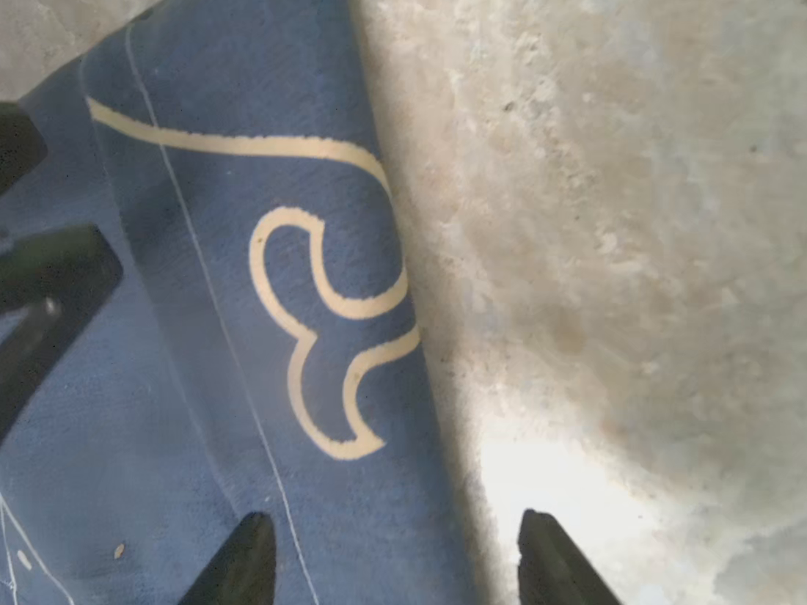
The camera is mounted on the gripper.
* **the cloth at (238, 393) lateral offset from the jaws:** left 53mm
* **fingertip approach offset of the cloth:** 60mm
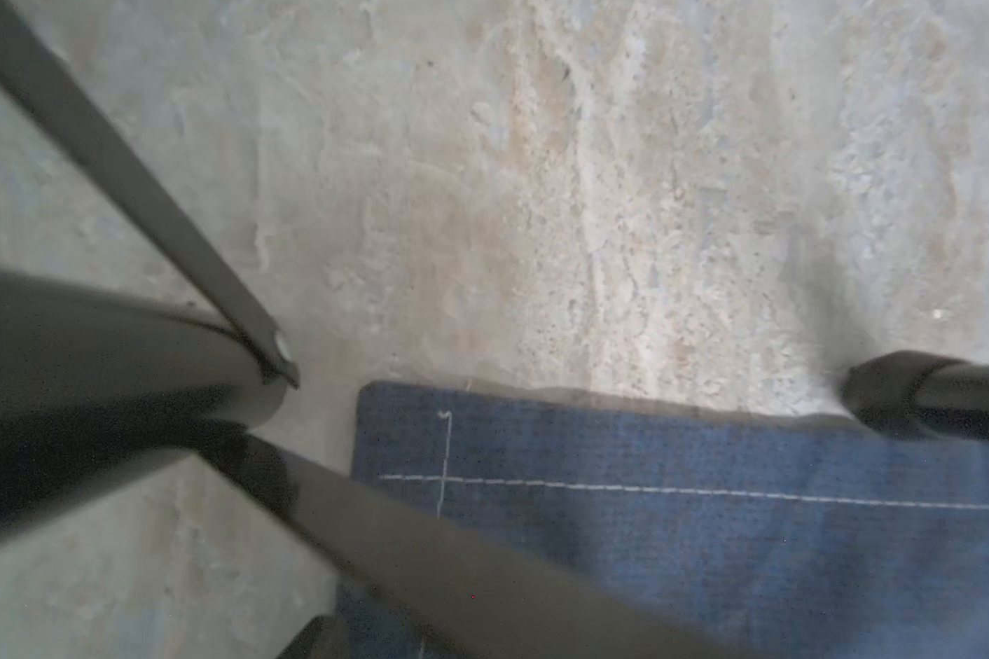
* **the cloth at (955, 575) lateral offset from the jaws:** right 116mm
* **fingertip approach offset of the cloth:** 18mm
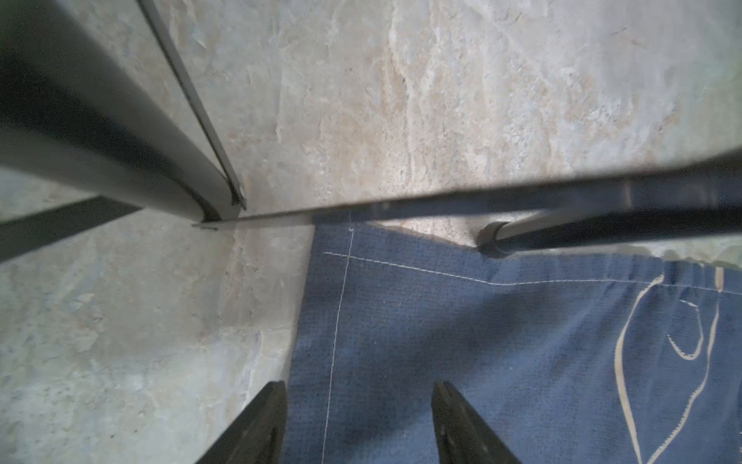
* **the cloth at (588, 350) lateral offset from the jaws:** right 145mm
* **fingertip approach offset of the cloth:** 56mm
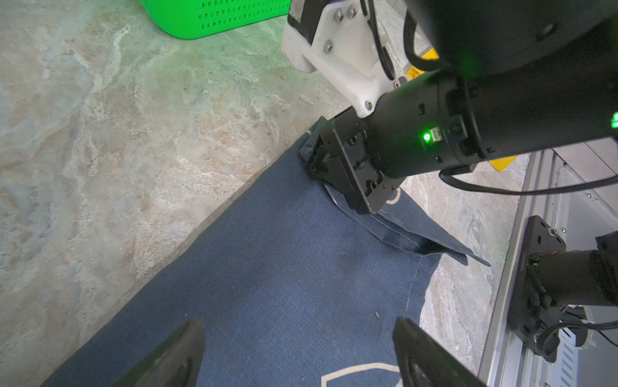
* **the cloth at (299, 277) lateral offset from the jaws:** left 3mm
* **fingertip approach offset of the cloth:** 92mm
